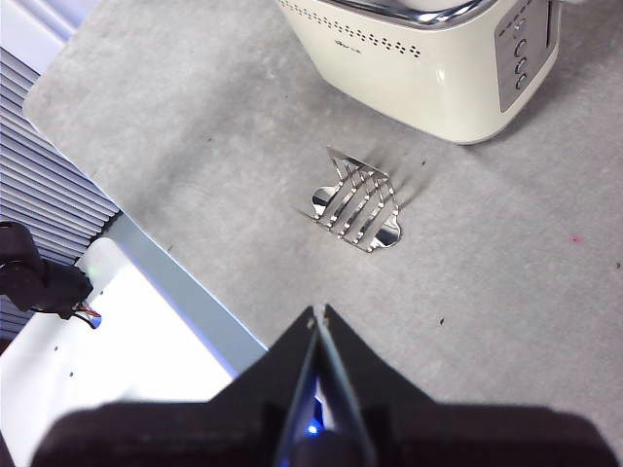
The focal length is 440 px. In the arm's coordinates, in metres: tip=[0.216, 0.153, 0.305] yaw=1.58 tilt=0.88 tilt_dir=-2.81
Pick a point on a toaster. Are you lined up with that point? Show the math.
Toaster: at (449, 67)
Spot straight below the gripper: (438, 410)
Offset right in the image: about 0.047 m
Offset up in the image: about 0.228 m
Image right, in the arm's axes = (cos(yaw), sin(yaw)) = (cos(1.58), sin(1.58)) = (-0.009, 1.000)
Image up, in the arm's axes = (-sin(yaw), cos(yaw)) = (-1.000, -0.009)
Move = offset right * image right + offset up * image up = 0.047 * (-0.009, 1.000) + 0.228 * (-1.000, -0.009) = (-0.228, 0.045) m
Goal = tip + move = (0.216, 0.153) + (-0.228, 0.045) = (-0.012, 0.198) m
Length of the move = sqrt((-0.228)^2 + 0.045^2) = 0.232 m
Lined up (within 0.02 m)? 0.232 >= 0.02, so no
